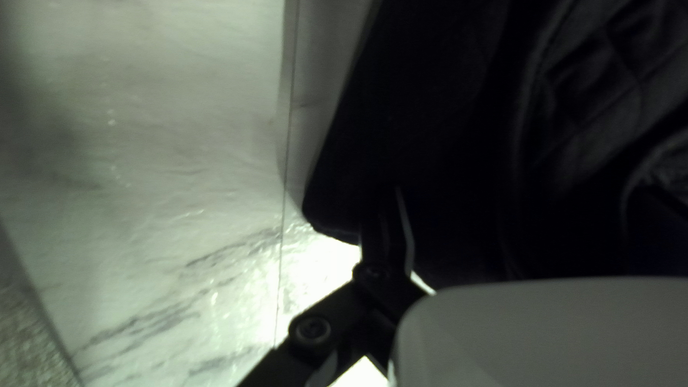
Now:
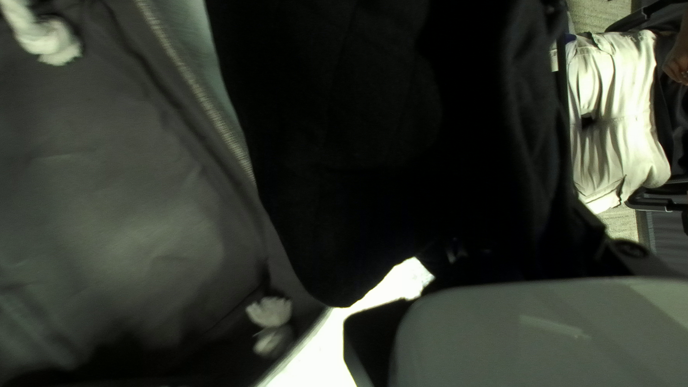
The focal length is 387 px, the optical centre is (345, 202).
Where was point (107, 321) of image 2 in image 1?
out of view
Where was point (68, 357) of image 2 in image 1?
out of view
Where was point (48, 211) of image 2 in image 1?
out of view
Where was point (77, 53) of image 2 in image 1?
out of view
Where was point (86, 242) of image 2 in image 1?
out of view
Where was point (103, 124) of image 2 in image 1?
out of view
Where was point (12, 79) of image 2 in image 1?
out of view
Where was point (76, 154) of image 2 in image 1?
out of view
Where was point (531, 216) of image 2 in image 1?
on the gripper
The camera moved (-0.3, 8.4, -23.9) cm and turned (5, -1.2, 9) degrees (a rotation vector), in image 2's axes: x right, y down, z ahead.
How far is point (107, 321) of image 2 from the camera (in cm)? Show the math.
Same point in image 1: out of view, so can't triangulate
Depth by eye ≈ 32.0 cm
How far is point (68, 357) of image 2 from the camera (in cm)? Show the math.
Same point in image 1: out of view, so can't triangulate
Depth by eye ≈ 31.2 cm
